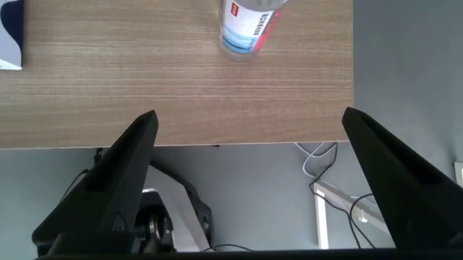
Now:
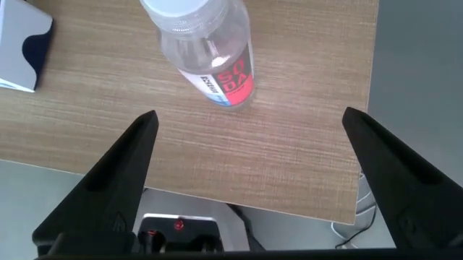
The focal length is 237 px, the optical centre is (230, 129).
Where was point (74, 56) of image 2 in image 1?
[60, 24]
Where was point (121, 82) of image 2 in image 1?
[123, 47]
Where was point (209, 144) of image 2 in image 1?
[226, 95]
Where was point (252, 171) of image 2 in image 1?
[268, 112]
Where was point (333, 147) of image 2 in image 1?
[331, 81]
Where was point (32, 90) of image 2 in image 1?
[19, 67]
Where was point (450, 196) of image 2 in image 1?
on the gripper
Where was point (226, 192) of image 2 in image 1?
[249, 135]
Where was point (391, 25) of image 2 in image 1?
out of view
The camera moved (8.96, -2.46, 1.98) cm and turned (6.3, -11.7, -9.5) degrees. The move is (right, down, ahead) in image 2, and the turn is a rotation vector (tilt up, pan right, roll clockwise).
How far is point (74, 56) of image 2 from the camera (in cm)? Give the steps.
Same point in image 1: (60, 24)
Lens distortion: small
Without the rotation = (60, 24) rotated by (-6.3, 11.7, 9.5) degrees = (144, 44)
Disparity in x = 144 - 74 = 70 px
Pixels from centre = 144 - 230 = -86 px
Depth = (focal length · move right - pixels from centre · move ahead) / disparity = (237 · 8.96 - (-86) · 1.98) / 70 = (2123.52 - (-170.28)) / 70 = 2293.8 / 70 = 32.8 cm
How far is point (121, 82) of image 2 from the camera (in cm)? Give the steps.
Same point in image 1: (123, 47)
Lens distortion: small
Without the rotation = (123, 47) rotated by (-6.3, 11.7, 9.5) degrees = (191, 68)
Disparity in x = 191 - 121 = 70 px
Pixels from centre = 191 - 230 = -39 px
Depth = (focal length · move right - pixels from centre · move ahead) / disparity = (237 · 8.96 - (-39) · 1.98) / 70 = (2123.52 - (-77.22)) / 70 = 2200.74 / 70 = 31.4 cm
